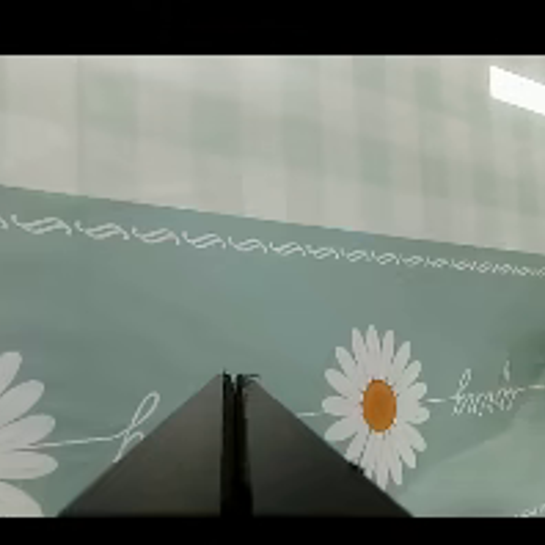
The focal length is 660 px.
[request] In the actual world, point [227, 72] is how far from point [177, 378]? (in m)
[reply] It's about 0.209 m.
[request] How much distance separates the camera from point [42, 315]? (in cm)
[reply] Point [42, 315] sits about 34.0 cm away.
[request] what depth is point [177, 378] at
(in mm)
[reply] Roughly 388 mm from the viewpoint.
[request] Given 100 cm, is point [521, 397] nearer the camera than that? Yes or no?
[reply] Yes.
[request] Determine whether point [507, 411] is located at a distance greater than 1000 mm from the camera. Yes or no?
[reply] No.
